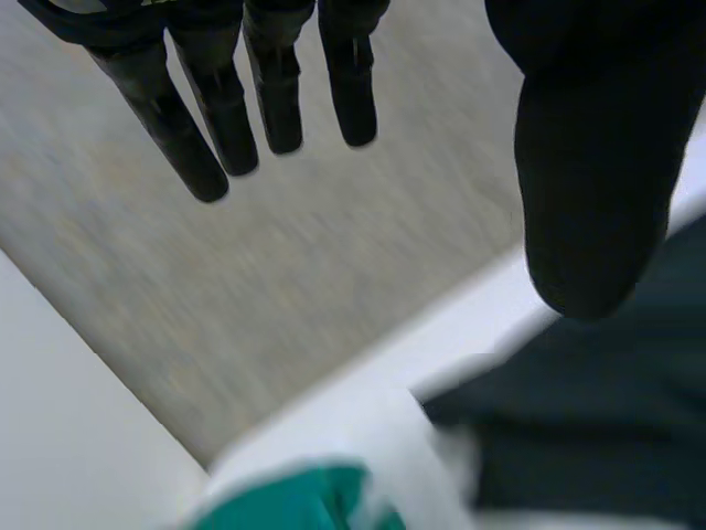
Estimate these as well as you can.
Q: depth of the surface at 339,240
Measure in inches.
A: Approx. 24.7in
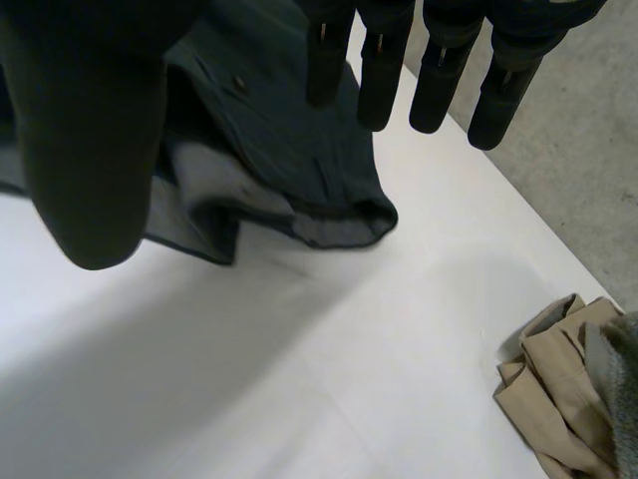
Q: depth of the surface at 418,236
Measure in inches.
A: Approx. 14.9in
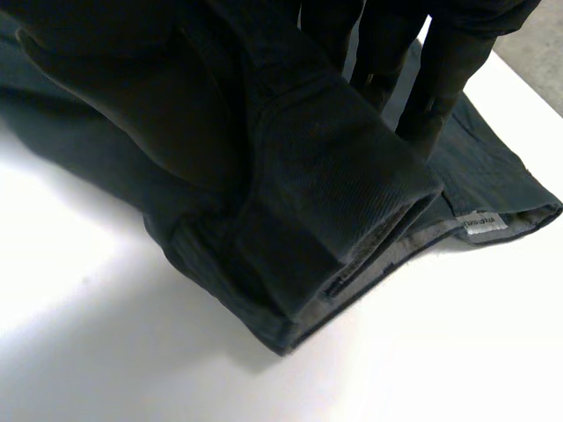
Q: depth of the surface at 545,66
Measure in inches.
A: Approx. 22.6in
